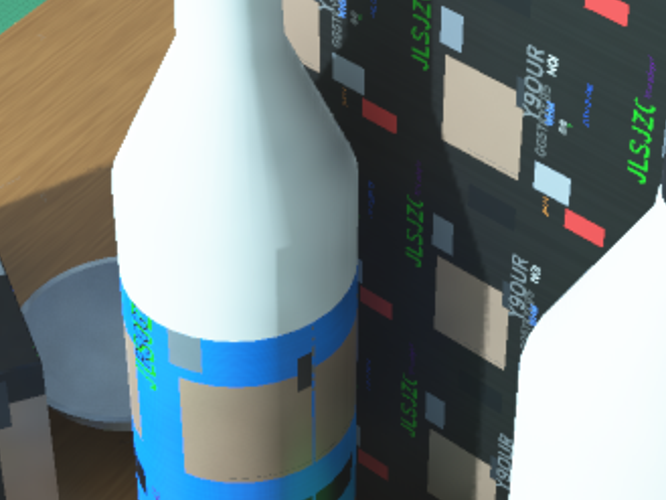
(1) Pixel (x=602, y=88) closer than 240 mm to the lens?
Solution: no
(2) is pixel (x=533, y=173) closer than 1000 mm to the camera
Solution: yes
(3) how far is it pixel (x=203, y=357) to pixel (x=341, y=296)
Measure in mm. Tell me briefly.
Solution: The distance is about 47 mm.
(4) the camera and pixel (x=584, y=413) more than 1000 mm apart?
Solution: no
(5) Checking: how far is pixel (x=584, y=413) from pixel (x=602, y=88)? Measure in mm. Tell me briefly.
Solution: Roughly 129 mm in a straight line.
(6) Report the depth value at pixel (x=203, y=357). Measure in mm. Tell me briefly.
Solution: 665 mm, roughly.
